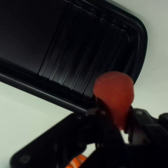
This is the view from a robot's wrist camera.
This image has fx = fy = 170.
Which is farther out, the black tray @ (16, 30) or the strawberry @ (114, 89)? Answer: The black tray.
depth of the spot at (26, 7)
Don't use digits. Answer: Twenty-four centimetres.
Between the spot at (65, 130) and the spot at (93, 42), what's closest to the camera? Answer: The spot at (65, 130).
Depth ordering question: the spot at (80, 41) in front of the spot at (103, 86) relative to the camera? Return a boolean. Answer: False
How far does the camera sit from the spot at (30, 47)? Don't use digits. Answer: Twenty-five centimetres.
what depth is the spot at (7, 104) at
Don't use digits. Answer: Twenty-seven centimetres.
